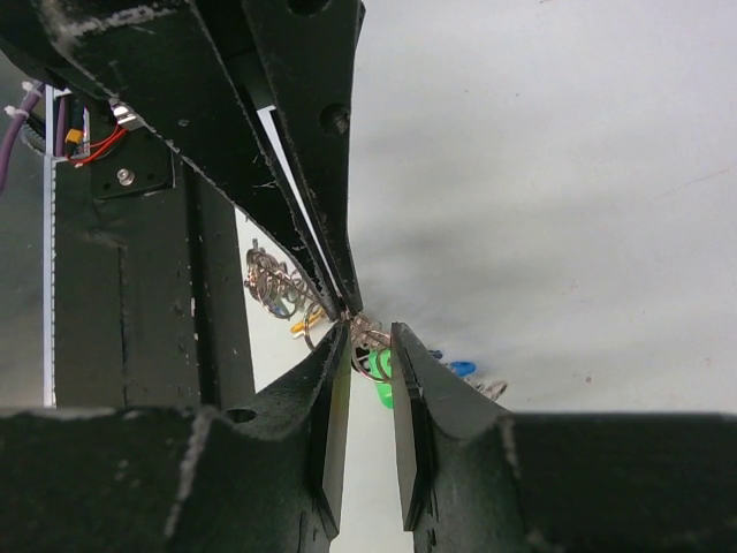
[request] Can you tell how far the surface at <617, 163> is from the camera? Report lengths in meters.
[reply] Maybe 0.38 m.
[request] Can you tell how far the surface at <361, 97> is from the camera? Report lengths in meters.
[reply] Maybe 0.41 m.
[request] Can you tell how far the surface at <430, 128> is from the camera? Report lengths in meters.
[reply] Maybe 0.39 m.
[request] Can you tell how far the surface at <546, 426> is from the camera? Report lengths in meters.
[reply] Maybe 0.03 m.
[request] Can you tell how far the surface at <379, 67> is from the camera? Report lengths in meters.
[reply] Maybe 0.41 m.
